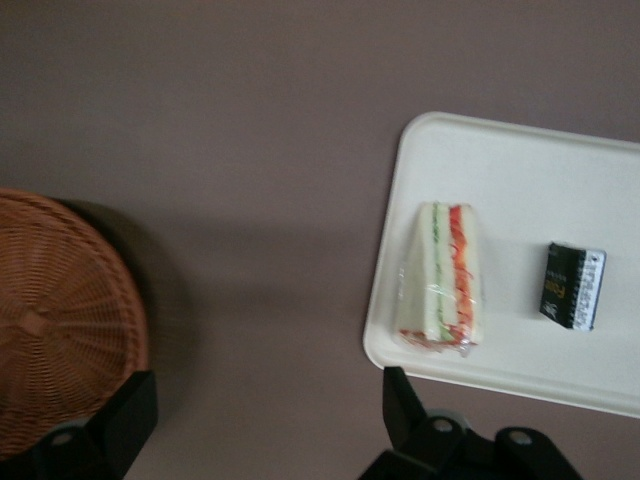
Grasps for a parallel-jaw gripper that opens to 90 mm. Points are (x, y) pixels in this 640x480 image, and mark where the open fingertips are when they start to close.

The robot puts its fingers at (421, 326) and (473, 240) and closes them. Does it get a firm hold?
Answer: No

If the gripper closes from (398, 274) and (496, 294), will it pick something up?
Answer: Yes

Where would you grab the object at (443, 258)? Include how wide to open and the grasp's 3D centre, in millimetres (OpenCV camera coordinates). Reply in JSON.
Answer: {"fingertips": [[397, 282], [496, 302]], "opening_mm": 88, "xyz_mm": [110, 42, 343]}

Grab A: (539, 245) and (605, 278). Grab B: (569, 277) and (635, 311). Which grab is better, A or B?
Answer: A

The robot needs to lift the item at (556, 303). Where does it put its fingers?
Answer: [[527, 296], [609, 264]]

